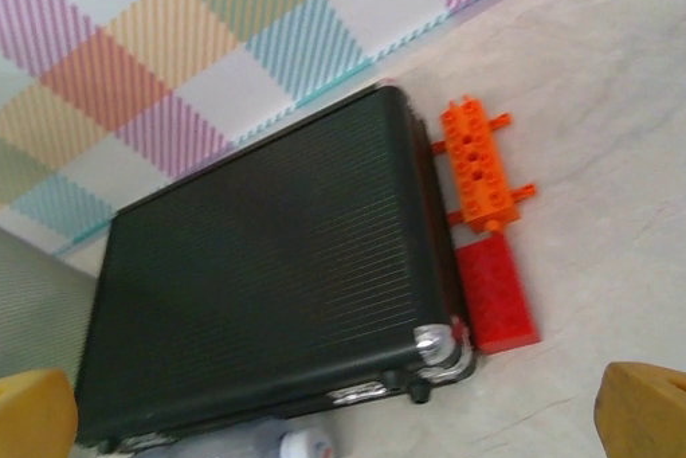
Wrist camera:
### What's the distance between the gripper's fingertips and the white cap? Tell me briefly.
I estimate 23.0 cm.

